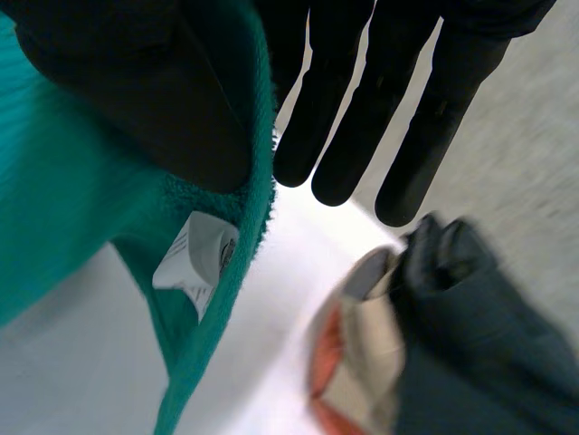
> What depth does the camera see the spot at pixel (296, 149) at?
0.13 m
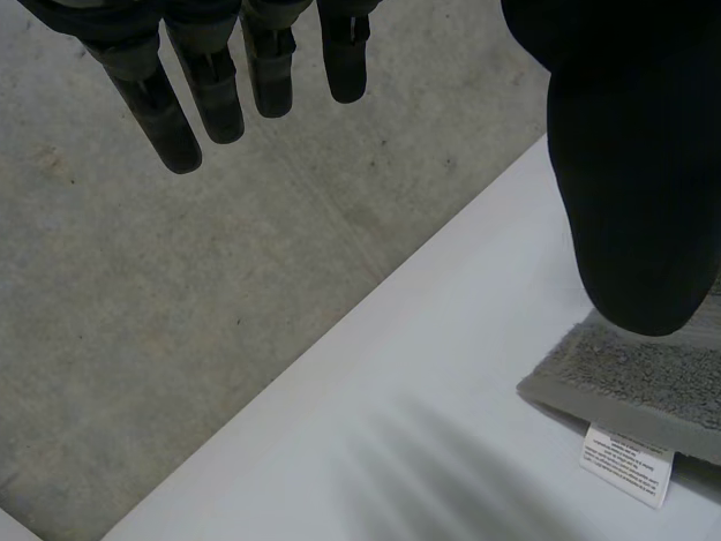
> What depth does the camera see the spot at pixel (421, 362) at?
0.43 m
